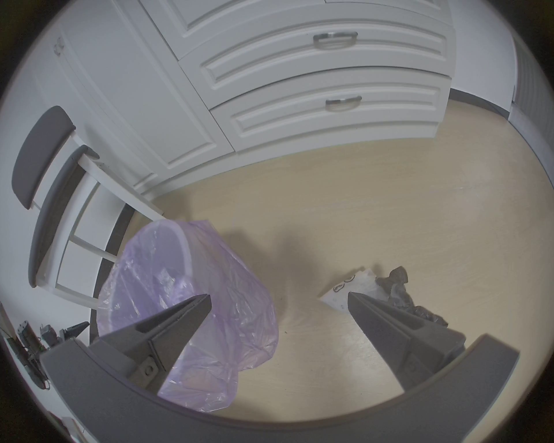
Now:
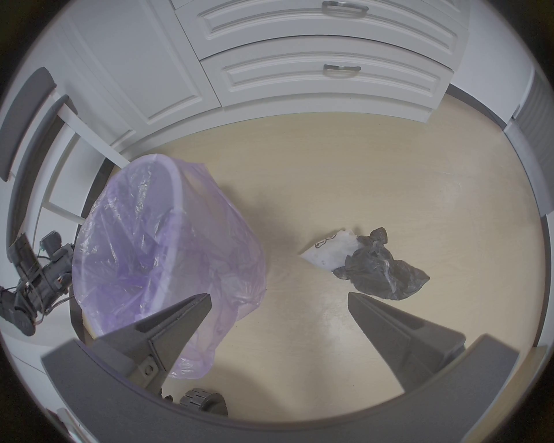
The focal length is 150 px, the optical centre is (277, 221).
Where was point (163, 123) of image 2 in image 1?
[182, 168]
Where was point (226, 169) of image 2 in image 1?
[243, 212]
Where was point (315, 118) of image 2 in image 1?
[325, 153]
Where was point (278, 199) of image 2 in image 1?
[294, 241]
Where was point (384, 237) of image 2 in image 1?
[404, 276]
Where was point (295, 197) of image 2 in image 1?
[311, 238]
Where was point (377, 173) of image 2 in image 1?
[392, 203]
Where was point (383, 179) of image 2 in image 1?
[399, 209]
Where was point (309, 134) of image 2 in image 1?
[320, 171]
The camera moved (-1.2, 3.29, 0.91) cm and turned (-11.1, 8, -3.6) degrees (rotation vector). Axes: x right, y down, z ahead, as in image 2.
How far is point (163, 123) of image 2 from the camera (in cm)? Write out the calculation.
Match in image 1: (182, 168)
Lens distortion: too large to triangulate
Estimated depth ≈ 45.4 cm
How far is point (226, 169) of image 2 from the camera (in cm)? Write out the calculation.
Match in image 1: (243, 212)
Lens distortion: small
With the camera's turn undone = (243, 212) rotated by (11.1, -8, 3.6) degrees = (220, 178)
Parallax in y = 178 - 169 = 9 px, too small to triangulate
Estimated depth ≈ 43.2 cm
